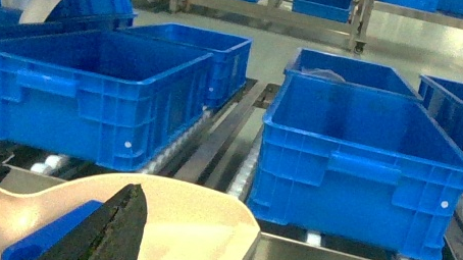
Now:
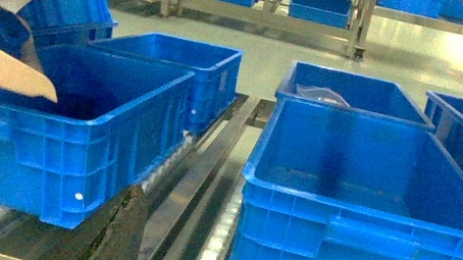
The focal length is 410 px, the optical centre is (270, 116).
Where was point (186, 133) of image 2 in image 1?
[204, 107]
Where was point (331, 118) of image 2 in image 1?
[333, 92]
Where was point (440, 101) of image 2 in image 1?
[431, 82]
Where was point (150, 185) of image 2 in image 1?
[178, 146]
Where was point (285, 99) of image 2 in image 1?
[292, 75]
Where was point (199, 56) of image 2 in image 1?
[213, 43]
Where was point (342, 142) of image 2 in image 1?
[342, 113]
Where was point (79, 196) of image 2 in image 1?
[128, 144]
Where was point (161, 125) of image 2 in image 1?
[187, 96]
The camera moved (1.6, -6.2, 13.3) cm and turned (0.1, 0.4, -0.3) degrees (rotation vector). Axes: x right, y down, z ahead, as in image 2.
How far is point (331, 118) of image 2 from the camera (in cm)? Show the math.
In image 1: (333, 92)
Lens distortion: small
With the camera's turn undone = (333, 92) rotated by (-0.1, -0.4, 0.3) degrees = (330, 93)
Parallax in y = 93 - 118 = -25 px
Pixels from centre = 93 - 116 = -23 px
Depth = (focal length · move down - pixels from centre · move ahead) / parallax = (410 · (-6.2) - (-23) · 13.3) / (-25) = (-2542 - (-305.9)) / (-25) = -2236.1 / (-25) = 89.4 cm
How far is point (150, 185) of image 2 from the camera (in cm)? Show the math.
In image 1: (178, 146)
Lens distortion: small
With the camera's turn undone = (178, 146) rotated by (-0.1, -0.4, 0.3) degrees = (175, 146)
Parallax in y = 146 - 185 = -39 px
Pixels from centre = 146 - 116 = 30 px
Depth = (focal length · move down - pixels from centre · move ahead) / parallax = (410 · (-6.2) - 30 · 13.3) / (-39) = (-2542 - 399) / (-39) = -2941 / (-39) = 75.4 cm
